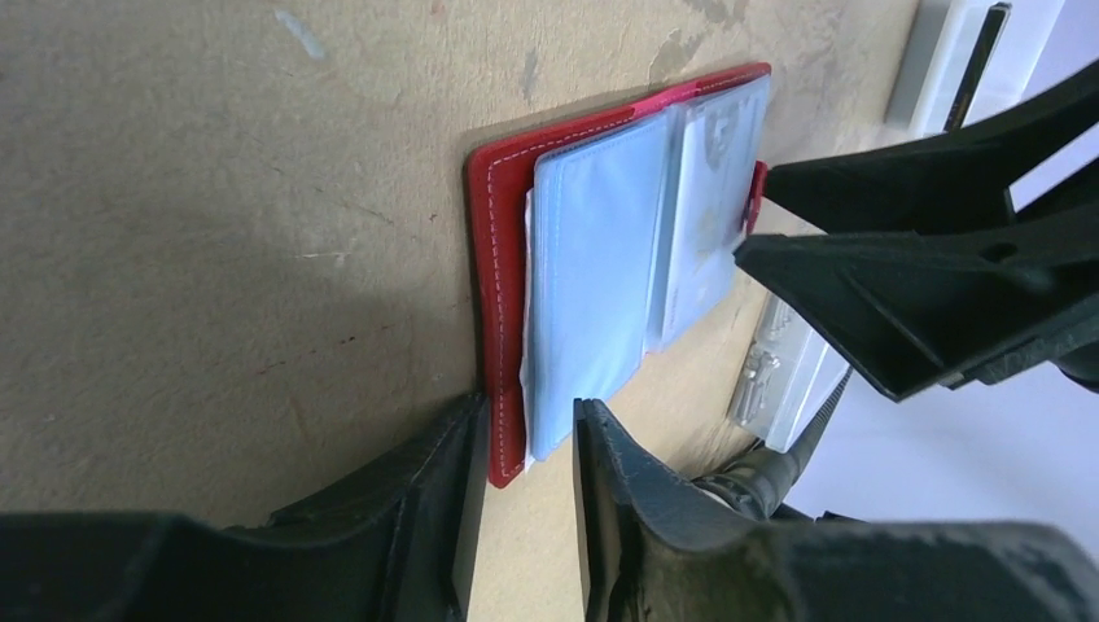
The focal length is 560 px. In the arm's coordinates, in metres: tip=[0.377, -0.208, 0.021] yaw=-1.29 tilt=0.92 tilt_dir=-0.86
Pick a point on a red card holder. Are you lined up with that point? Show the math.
Red card holder: at (502, 161)
Going straight down, the gripper lands at: (507, 395)
Gap right in the image: about 0.000 m
Gap up in the image: about 0.065 m
Image right, in the arm's axes = (cos(yaw), sin(yaw)) = (cos(-1.29), sin(-1.29)) = (0.277, -0.961)
Image up, in the arm's axes = (-sin(yaw), cos(yaw)) = (0.961, 0.277)
Move = gap right * image right + gap up * image up = 0.000 * (0.277, -0.961) + 0.065 * (0.961, 0.277) = (0.062, 0.018) m
Target = tip + move = (0.377, -0.208) + (0.062, 0.018) = (0.439, -0.190) m
Length of the move = sqrt(0.062^2 + 0.018^2) = 0.065 m
Lined up (within 0.02 m)? 0.065 >= 0.02, so no
